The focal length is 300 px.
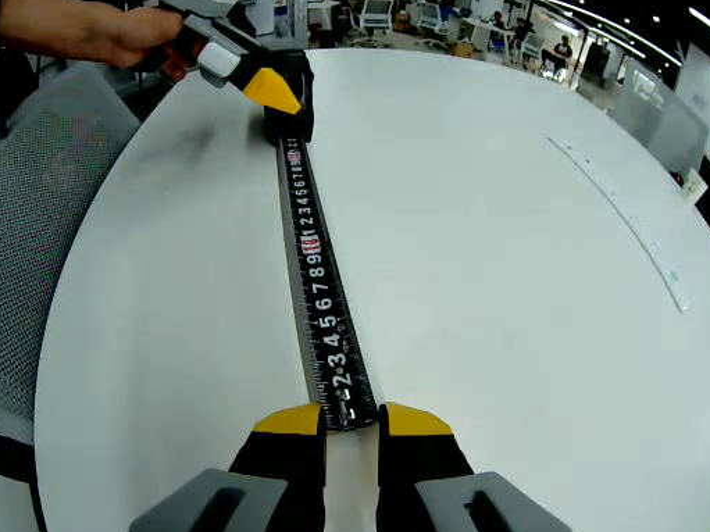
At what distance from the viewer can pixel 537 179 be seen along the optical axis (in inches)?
10.06

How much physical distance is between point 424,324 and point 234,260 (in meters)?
0.119

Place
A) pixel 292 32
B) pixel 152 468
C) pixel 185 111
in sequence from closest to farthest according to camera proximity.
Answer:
1. pixel 152 468
2. pixel 185 111
3. pixel 292 32

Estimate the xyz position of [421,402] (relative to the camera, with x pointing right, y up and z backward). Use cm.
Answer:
(3.2, -6.7, -13.1)

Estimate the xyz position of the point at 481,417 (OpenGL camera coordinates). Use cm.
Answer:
(6.4, -7.7, -12.5)

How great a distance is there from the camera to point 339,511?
96mm

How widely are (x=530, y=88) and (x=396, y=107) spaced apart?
47.1 centimetres

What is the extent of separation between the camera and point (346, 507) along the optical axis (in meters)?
0.098

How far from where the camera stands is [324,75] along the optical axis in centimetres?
38.6

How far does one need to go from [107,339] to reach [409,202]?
23.0 centimetres

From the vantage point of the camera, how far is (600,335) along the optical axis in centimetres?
15.3

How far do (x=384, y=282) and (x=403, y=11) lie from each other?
460.2 cm

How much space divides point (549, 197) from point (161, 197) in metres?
0.355

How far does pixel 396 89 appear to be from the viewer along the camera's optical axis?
0.362 metres

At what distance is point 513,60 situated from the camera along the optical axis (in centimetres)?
322.4

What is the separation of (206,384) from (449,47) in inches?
181.42

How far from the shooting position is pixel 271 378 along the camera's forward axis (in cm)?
13.3

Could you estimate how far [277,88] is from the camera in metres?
0.208

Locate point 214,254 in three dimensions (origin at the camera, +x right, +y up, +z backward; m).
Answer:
(-0.089, 0.007, -0.173)

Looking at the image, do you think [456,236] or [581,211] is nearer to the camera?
[456,236]

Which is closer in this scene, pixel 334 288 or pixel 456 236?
pixel 334 288

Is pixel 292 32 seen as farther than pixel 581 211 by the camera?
Yes

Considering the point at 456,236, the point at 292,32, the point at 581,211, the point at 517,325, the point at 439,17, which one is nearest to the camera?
the point at 517,325
